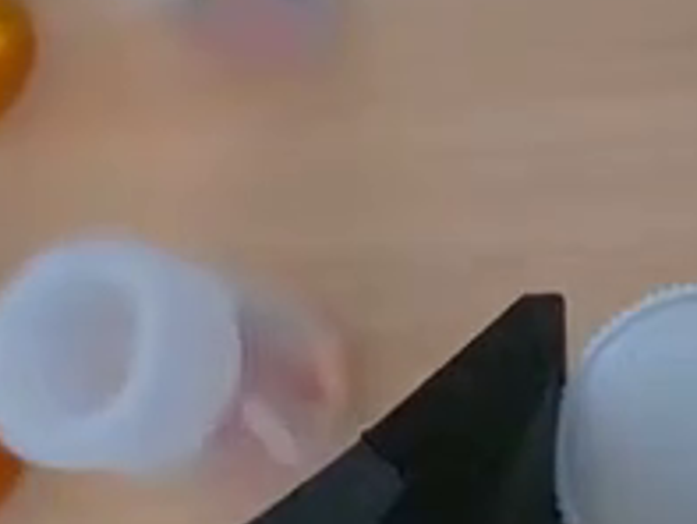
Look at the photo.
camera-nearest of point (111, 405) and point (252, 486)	Point (111, 405)
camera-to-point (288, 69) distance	0.234 m
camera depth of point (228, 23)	0.215 m
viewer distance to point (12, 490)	0.237 m
